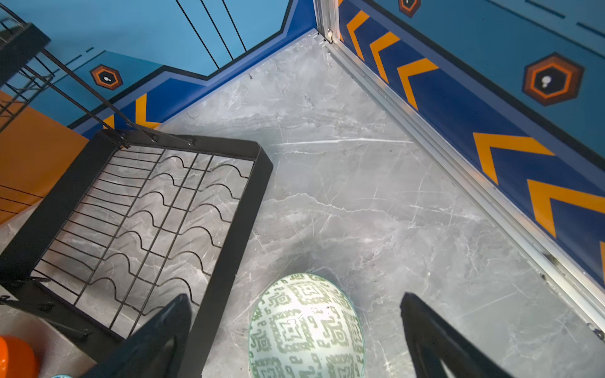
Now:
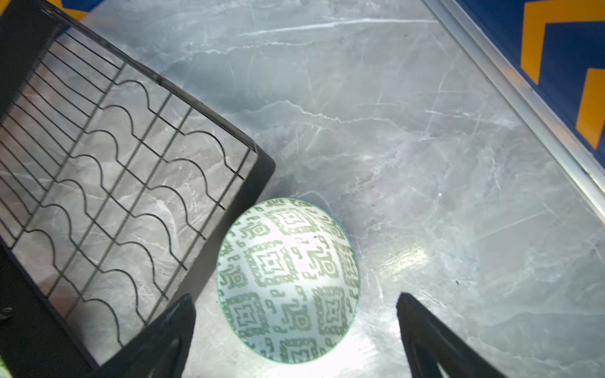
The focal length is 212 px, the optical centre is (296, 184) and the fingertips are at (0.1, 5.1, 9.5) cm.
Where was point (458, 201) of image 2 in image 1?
[444, 280]
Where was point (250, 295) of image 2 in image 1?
[273, 360]
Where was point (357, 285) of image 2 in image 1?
[362, 350]
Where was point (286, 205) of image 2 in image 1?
[305, 279]
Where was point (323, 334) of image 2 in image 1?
out of view
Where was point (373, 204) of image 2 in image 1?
[375, 280]
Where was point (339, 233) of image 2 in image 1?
[346, 304]
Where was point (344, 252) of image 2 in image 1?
[351, 321]
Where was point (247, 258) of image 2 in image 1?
[271, 324]
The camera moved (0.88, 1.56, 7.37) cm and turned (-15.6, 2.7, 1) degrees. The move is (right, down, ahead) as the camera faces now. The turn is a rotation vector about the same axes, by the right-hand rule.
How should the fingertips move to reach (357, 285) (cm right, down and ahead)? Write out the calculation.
Same point in image 1: (362, 350)
Lens distortion: small, but non-square pixels can throw off triangulation
Depth by eye ≈ 16.1 cm
Right of the camera ≈ 4.7 cm
Down from the camera ≈ 7.1 cm
Offset = (right, down, depth) - fingertips = (4.7, 7.1, 16.1) - (0.1, 5.1, 9.5) = (4.6, 2.0, 6.6) cm
Would closing now pinch that exact spot? no
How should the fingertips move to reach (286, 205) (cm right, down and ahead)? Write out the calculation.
Same point in image 1: (305, 279)
Lens distortion: small, but non-square pixels can throw off triangulation
Depth by eye ≈ 17.9 cm
Right of the camera ≈ -0.8 cm
Down from the camera ≈ 1.6 cm
Offset = (right, down, depth) - fingertips = (-0.8, 1.6, 17.9) - (0.1, 5.1, 9.5) = (-0.9, -3.5, 8.4) cm
Would closing now pinch that exact spot? no
